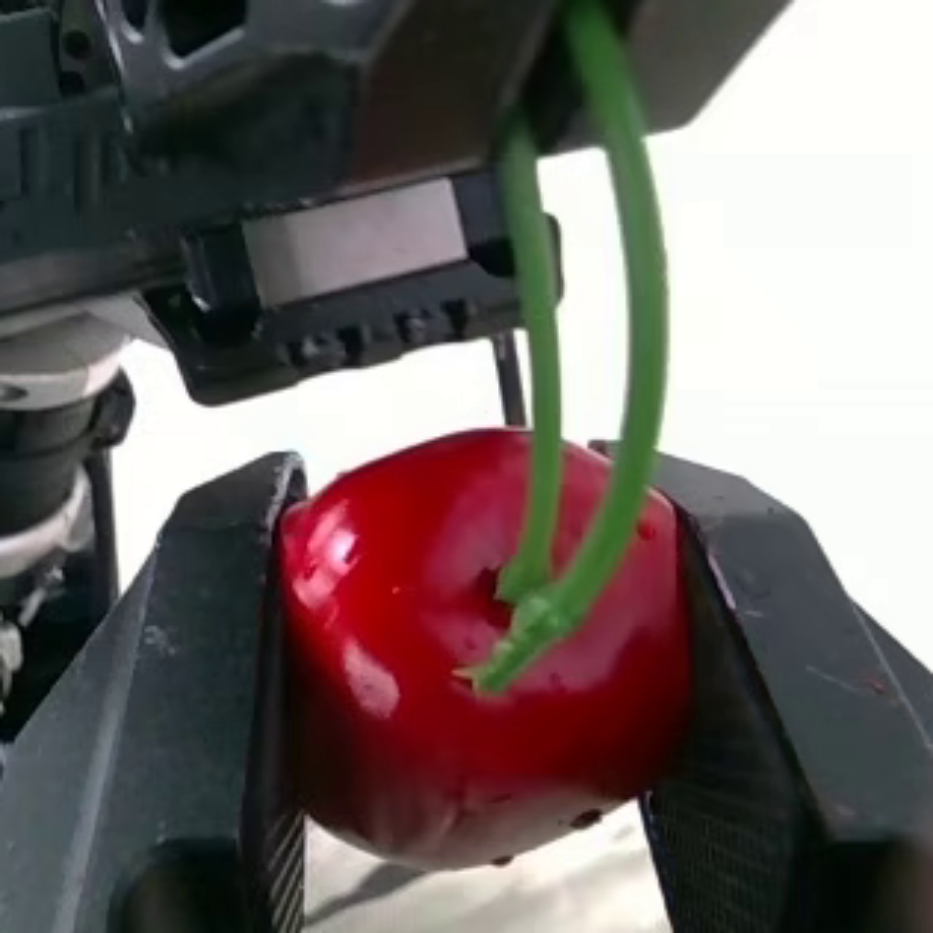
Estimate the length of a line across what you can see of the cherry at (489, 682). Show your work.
True size: about 2.8 cm
Opposite edges: (473, 429), (501, 859)
Size in the image = sqrt((501 - 473)^2 + (859 - 429)^2) = 431 px
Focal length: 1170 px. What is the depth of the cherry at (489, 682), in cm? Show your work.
Distance = focal length * true size / size in the image = 1170 * 2.8 / 431 = 7.6 cm
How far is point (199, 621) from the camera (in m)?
0.068
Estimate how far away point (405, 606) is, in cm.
7.0
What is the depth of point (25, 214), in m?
0.100
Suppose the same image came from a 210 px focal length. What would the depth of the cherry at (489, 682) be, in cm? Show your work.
Distance = focal length * true size / size in the image = 210 * 2.8 / 431 = 1.4 cm
